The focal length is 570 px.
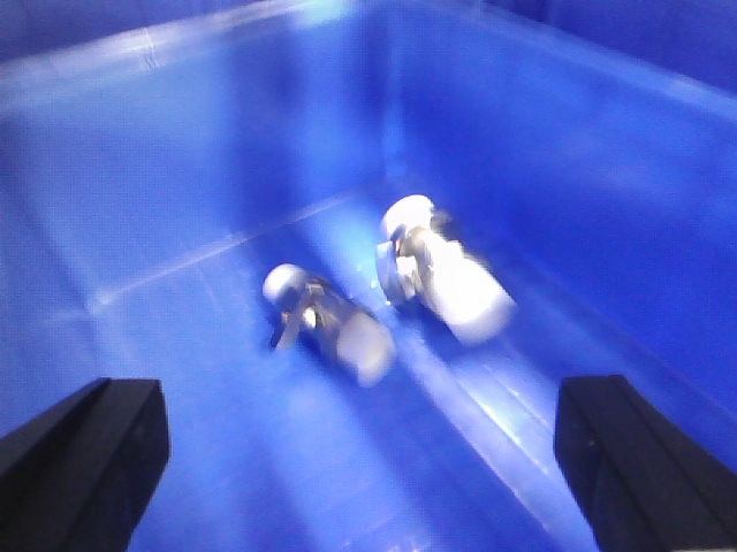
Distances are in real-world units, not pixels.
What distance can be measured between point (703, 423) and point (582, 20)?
371mm

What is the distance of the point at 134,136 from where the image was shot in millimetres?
361

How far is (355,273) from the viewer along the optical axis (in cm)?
40.6

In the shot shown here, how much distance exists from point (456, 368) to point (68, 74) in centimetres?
28.8

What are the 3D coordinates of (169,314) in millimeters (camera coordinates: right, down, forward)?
(-127, 44, 392)

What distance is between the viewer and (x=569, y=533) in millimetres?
272

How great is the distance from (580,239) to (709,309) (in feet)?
0.26

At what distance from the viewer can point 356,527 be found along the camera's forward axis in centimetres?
28.1

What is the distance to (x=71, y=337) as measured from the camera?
367 millimetres

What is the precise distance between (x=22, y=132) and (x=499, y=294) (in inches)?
11.53

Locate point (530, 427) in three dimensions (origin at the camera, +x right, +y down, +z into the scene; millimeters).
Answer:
(96, 96, 311)

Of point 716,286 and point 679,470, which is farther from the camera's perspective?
point 716,286

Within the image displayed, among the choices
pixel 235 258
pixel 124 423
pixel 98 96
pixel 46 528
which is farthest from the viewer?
pixel 235 258

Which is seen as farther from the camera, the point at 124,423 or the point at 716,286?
the point at 716,286

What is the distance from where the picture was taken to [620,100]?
28.3cm

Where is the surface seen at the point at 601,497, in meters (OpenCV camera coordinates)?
(0.038, 0.038, 0.087)

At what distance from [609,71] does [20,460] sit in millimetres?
294

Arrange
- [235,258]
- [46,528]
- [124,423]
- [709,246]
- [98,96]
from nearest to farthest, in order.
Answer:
[46,528] → [124,423] → [709,246] → [98,96] → [235,258]

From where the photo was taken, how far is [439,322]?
0.36 meters

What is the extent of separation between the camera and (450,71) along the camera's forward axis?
1.266 feet

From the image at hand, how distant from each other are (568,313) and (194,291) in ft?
0.83

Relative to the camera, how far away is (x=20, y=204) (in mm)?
348
